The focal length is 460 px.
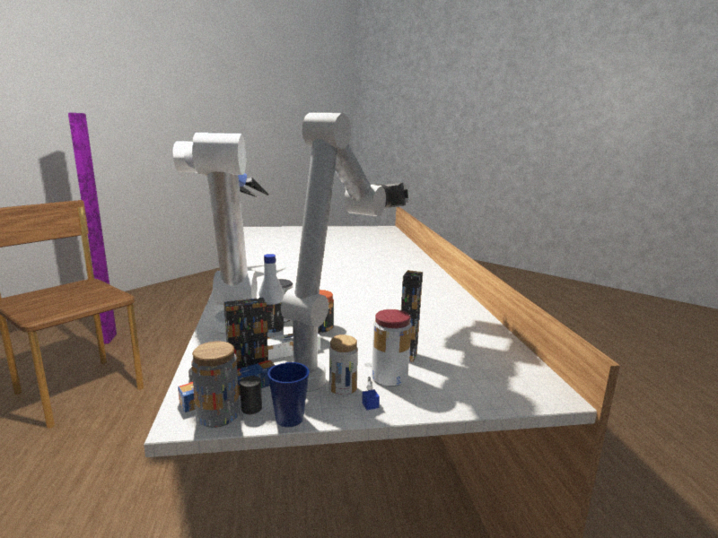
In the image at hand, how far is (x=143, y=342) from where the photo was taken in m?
2.64

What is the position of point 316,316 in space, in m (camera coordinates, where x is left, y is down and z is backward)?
(0.085, 0.096, -0.920)

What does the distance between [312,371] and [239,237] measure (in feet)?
1.28

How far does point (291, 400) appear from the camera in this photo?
821mm

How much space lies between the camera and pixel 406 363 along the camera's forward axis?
3.218ft

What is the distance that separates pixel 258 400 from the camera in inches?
34.57

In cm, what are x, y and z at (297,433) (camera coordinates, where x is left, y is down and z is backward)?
(11.1, 29.8, -83.1)

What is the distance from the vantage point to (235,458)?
1.74 meters

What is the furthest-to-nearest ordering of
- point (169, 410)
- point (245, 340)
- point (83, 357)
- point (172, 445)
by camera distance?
1. point (83, 357)
2. point (245, 340)
3. point (169, 410)
4. point (172, 445)

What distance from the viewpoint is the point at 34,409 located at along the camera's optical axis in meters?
2.00

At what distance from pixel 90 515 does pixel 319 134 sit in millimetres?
1441

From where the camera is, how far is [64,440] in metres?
1.81

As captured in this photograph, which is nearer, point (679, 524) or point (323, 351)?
point (323, 351)

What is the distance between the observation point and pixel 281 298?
1.13m

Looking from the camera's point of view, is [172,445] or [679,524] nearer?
[172,445]

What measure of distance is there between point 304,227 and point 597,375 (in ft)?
2.15

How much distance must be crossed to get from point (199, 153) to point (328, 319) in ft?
1.72
